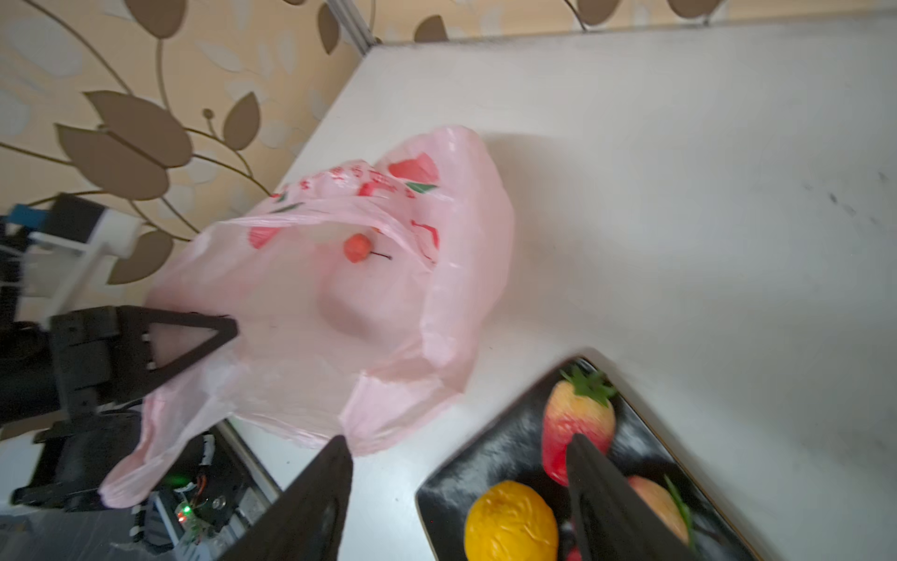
(1) After going 200 mm forward, am I still short of the black plate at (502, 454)? Write 1 for yes and 0 for no.
Solution: 0
(2) how far ahead of the gripper tips is the yellow fake fruit at (512, 527) along its axis
(Unit: millimetres) A rough figure will do. Tell me briefly.
Solution: Looks like 57 mm.
(3) how much to move the arm left or right and up or down so it lines up with the black plate
(Unit: millimetres) A rough figure will do. Answer in a sentence.
Solution: It needs 42 mm right and 174 mm down.
(4) hand lined up w/ the bag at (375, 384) to within 38 mm? Write 1 for yes and 0 for no.
Solution: 0
(5) how much distance between gripper fingers and the red fruit at (577, 410)
(Unit: millimetres) A rough figure will do. Tell me briefly.
Solution: roughly 176 mm
(6) How much further along its pointing direction must the tool tip go to reach the level of the bag (millimetres)? A rough figure will do. Tell me briefly.
Solution: About 83 mm, forward only.
